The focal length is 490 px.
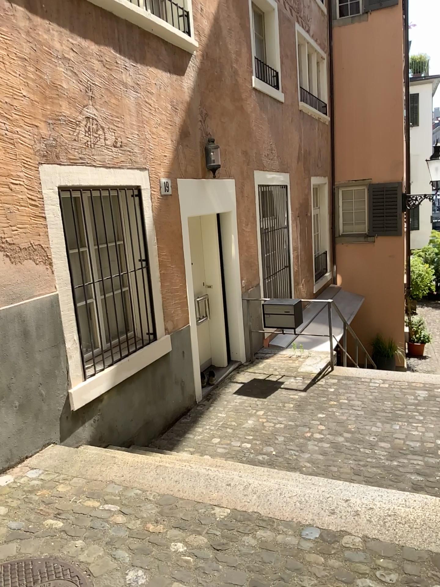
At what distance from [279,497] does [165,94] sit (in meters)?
3.80

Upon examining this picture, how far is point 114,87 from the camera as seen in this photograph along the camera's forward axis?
3.97 metres

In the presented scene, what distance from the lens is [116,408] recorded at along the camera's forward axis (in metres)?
4.04

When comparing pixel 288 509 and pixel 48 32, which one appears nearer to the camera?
pixel 288 509

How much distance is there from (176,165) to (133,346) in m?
1.85

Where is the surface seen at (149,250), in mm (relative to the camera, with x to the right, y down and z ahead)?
(-684, -397, 4633)

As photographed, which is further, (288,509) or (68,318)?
(68,318)

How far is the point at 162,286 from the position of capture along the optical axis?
4.74 metres

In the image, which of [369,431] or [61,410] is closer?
[61,410]

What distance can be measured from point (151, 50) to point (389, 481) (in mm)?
4187

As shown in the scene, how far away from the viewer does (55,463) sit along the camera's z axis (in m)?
3.05

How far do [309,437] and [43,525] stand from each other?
2577 millimetres

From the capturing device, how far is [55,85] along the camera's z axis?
11.0 ft

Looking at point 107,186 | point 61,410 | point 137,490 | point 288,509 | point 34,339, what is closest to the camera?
point 288,509

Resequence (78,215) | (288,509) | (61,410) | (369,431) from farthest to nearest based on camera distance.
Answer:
1. (369,431)
2. (78,215)
3. (61,410)
4. (288,509)

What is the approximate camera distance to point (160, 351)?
4.59 m

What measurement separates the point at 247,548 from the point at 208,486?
53 centimetres

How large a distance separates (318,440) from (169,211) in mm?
2557

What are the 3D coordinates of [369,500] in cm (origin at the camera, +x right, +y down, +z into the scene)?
(75, 106, 248)

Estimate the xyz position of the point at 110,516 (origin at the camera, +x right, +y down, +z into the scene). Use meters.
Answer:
(-0.56, 1.14, 2.48)

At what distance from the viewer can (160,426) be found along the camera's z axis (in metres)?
4.74

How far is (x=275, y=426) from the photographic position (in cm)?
466

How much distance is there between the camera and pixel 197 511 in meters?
2.46
